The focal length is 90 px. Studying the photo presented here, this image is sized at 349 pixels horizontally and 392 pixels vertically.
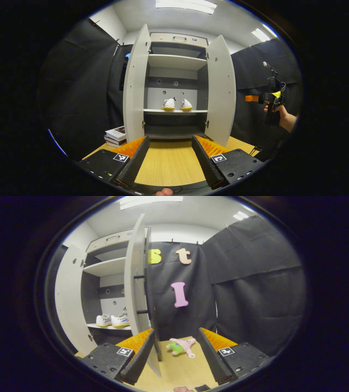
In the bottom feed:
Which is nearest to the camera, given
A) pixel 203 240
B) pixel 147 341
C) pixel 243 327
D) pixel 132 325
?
pixel 147 341

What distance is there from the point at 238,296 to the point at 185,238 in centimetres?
121.9

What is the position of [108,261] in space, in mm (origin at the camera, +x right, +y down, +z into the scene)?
(-421, -251, 391)

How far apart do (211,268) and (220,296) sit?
41.3cm

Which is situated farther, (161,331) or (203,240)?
(203,240)

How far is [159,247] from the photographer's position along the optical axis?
1011mm

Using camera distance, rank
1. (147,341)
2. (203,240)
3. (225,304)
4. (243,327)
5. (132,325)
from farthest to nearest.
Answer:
(203,240) > (225,304) > (243,327) > (132,325) > (147,341)

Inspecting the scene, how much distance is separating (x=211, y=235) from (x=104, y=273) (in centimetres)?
183.5

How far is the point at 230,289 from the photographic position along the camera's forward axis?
0.805 metres

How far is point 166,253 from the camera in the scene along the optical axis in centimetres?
101.7

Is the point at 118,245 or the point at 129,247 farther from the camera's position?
the point at 118,245

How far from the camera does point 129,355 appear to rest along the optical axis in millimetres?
57

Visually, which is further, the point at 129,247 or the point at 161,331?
the point at 161,331

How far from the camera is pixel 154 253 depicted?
3.190ft

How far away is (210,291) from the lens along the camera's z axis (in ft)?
3.418

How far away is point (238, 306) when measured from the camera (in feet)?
2.427

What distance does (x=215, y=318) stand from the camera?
1035 millimetres

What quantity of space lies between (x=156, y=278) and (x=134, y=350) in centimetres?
92.4

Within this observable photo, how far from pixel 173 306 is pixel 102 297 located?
0.755 meters

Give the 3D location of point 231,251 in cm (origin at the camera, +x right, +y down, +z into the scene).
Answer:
(58.2, -52.9, 65.3)

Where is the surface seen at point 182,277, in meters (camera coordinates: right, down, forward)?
(0.090, -0.246, 1.001)

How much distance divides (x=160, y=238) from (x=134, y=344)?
4.720ft

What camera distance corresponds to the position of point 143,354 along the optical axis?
0.079m
